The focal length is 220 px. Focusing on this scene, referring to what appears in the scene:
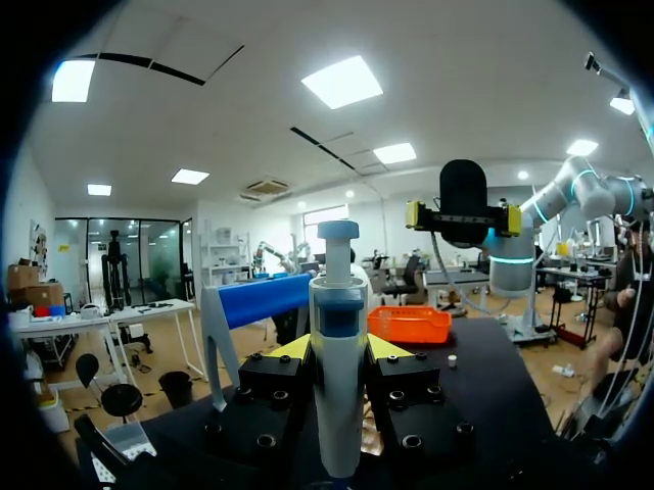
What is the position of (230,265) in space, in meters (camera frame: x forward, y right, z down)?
(4.547, -2.441, 0.241)

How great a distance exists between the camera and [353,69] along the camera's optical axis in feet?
4.337

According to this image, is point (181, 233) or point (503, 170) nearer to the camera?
point (503, 170)

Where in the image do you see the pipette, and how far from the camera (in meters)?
(337, 388), 0.086 meters

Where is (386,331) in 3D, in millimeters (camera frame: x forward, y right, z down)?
(657, 159, 244)

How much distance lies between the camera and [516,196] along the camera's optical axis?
405.9 centimetres

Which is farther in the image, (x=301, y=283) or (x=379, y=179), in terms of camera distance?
(x=379, y=179)

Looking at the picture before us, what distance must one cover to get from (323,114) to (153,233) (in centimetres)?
512.9

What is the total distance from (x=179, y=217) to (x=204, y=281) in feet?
7.247

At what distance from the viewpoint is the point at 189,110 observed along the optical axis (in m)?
1.500

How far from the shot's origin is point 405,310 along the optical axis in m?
0.802

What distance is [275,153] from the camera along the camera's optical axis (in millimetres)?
2904

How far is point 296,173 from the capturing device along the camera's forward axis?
3.775m

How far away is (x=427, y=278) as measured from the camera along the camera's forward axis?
2156mm

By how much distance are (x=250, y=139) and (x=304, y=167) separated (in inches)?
51.48

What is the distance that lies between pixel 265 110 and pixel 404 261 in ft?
13.852

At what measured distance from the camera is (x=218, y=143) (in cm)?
229.2
